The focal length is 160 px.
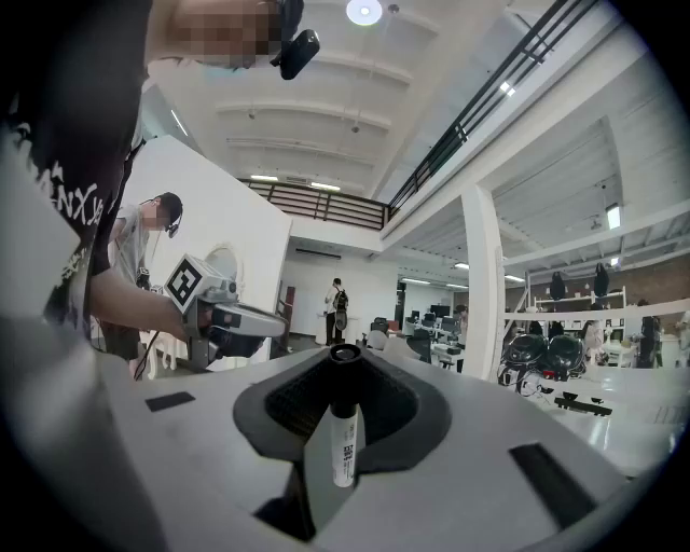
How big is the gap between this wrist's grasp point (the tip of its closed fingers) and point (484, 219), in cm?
169.6

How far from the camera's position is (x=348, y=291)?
4568 millimetres

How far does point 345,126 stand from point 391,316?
5.881 meters

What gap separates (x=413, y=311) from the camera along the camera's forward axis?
17.413 ft

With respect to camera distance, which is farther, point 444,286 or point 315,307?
point 444,286

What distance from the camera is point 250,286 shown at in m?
1.667

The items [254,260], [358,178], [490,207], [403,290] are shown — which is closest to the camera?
[490,207]

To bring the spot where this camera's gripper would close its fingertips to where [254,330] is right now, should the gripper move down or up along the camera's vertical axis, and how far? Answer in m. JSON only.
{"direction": "down", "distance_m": 0.029}

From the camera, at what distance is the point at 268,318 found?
8.91 inches

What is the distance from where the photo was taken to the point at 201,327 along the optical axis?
0.191 metres

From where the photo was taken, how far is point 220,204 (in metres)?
1.693

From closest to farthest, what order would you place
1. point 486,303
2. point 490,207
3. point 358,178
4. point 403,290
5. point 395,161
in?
point 486,303 < point 490,207 < point 395,161 < point 403,290 < point 358,178

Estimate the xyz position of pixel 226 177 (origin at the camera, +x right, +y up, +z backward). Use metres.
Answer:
(-1.632, 1.326, -1.755)

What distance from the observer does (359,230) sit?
11.931 feet

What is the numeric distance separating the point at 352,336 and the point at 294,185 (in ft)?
13.632

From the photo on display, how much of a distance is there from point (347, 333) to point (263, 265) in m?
3.197

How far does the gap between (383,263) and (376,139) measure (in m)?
3.933

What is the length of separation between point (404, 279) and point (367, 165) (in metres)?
4.332

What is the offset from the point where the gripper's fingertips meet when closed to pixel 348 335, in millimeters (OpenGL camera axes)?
(91, -1629, -4126)

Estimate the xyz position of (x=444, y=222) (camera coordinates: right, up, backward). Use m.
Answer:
(1.679, 0.865, -2.451)

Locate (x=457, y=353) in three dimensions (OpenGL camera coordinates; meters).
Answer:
(1.776, -1.262, -2.137)

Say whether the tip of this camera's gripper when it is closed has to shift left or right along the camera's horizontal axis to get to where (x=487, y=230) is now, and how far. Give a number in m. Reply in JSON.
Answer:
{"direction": "right", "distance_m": 1.245}

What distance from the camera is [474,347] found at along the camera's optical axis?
1075mm

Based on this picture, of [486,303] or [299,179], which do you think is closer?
[486,303]

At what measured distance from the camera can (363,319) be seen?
451.9 cm

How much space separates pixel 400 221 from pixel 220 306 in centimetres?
294.6

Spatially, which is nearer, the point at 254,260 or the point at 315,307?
the point at 254,260
